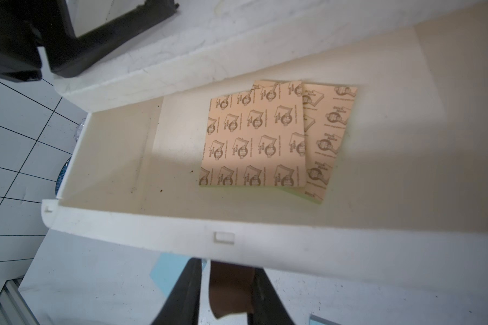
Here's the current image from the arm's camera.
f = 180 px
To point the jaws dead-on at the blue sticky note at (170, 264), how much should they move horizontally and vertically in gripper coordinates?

left by 3.7 inches, then down by 8.0 inches

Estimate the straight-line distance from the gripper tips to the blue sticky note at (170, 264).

10.6 inches

